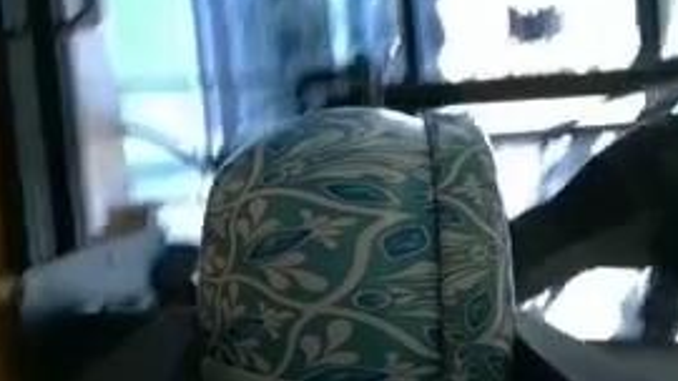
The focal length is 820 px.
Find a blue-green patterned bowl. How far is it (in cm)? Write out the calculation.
Pixel: (355, 299)
Endpoints: (202, 324), (511, 324)
Apparent size = 511 - 202 = 309 px
Actual size ≈ 3.6 cm
Distance from the camera = focal length × actual size / apparent size = 820 × 3.6 / 309 = 9.6 cm
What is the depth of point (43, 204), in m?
0.487
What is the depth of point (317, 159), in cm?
9.9
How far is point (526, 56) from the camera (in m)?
2.937
